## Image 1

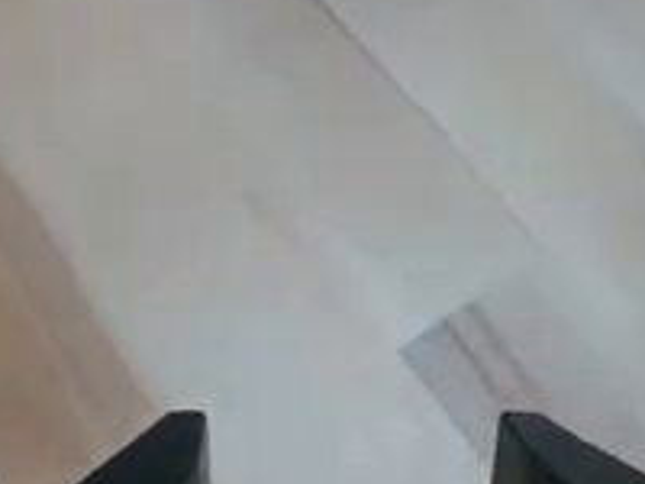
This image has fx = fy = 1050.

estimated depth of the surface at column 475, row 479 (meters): 0.226
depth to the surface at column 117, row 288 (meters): 0.239
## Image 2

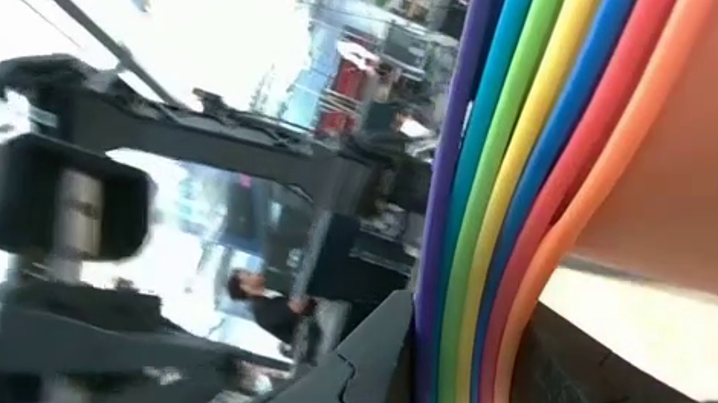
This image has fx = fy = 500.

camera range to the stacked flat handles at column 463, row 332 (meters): 0.081
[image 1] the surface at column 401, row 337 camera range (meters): 0.239
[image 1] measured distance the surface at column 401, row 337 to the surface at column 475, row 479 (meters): 0.036
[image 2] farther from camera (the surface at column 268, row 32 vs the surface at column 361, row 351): surface at column 268, row 32
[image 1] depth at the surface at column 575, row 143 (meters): 0.265
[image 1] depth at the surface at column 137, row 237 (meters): 0.245
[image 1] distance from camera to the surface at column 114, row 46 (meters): 0.268
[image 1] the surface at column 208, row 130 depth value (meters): 0.260
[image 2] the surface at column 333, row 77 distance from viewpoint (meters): 4.676
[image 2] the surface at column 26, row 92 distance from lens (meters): 0.408
